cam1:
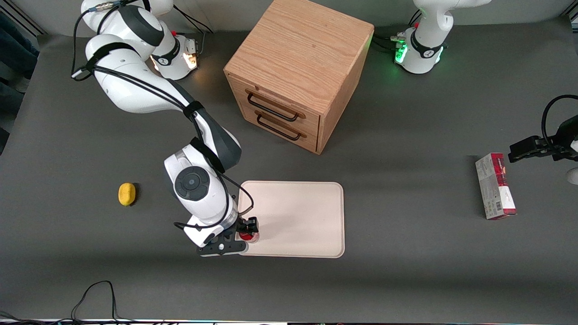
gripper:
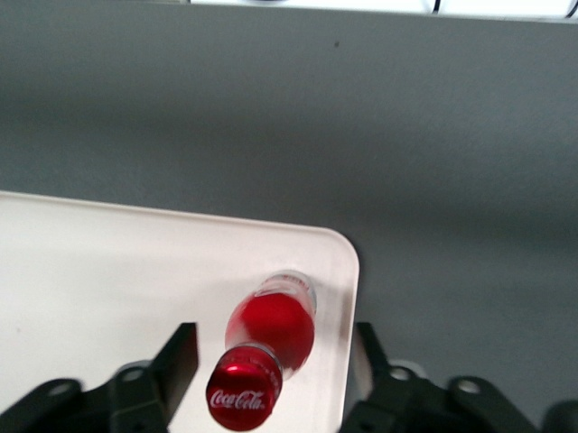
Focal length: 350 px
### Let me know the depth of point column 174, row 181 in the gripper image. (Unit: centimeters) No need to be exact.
33 cm

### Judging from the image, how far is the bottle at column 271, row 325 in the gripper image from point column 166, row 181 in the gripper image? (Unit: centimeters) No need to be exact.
21 cm

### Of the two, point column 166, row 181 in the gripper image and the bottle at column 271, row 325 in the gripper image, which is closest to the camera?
the bottle at column 271, row 325 in the gripper image

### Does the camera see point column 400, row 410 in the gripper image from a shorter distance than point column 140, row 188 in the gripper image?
yes

